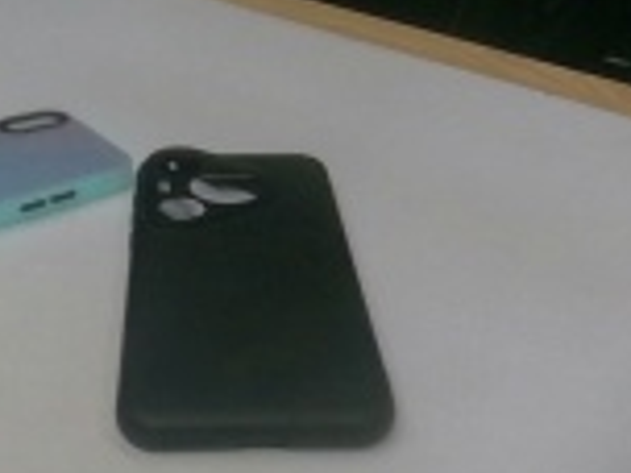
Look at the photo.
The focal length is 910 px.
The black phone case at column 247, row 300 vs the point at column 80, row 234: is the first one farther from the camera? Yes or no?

no

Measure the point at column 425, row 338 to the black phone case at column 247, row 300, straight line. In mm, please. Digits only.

58

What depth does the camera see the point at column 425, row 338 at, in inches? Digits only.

12

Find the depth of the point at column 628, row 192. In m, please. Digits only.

0.39

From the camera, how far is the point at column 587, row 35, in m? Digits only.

2.13

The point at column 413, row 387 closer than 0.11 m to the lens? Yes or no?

no

